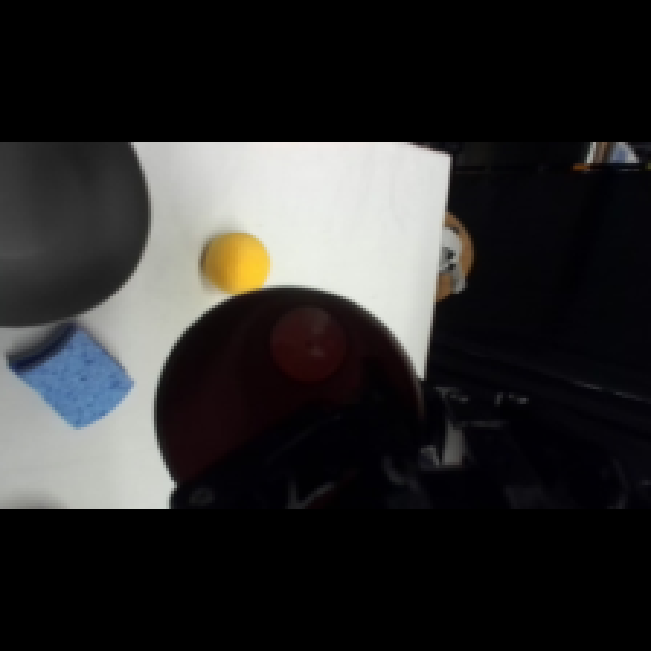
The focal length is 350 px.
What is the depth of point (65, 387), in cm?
27.9
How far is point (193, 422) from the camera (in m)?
0.153
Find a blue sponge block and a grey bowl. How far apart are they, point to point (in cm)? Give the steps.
Blue sponge block: at (71, 370), depth ≈ 27.9 cm
Grey bowl: at (77, 219), depth ≈ 29.1 cm
Difference across the image ≈ 12.4 cm
Depth difference = 29.1 − 27.9 = 1.2 cm
Total distance = √(difference across the image² + depth difference²) = √(12.4² + 1.2²) = 12.5 cm
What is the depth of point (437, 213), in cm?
69.2
